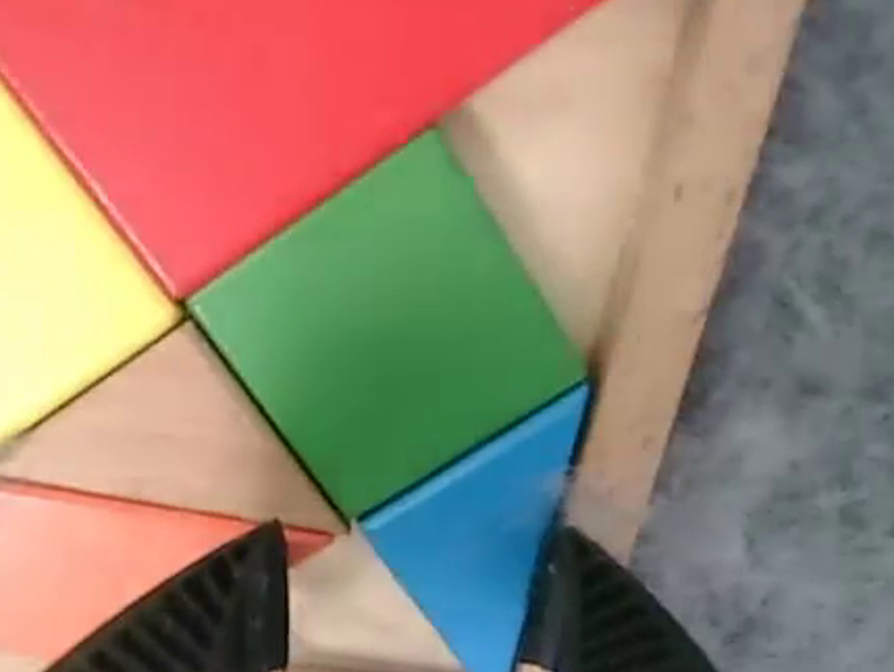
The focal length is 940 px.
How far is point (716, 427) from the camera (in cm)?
12.3
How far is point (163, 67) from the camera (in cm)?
11.2
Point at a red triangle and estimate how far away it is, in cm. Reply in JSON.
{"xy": [219, 65], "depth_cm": 11.2}
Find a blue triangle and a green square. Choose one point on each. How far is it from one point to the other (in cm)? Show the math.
Blue triangle: pixel (458, 539), depth ≈ 13.0 cm
Green square: pixel (389, 331), depth ≈ 12.1 cm
Offset in the image plane ≈ 3.0 cm
Depth offset = 13.0 - 12.1 = 0.9 cm
Distance = √(offset in the image plane² + depth offset²) = √(3.0² + 0.9²) = 3.1 cm
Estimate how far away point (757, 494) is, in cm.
12.6
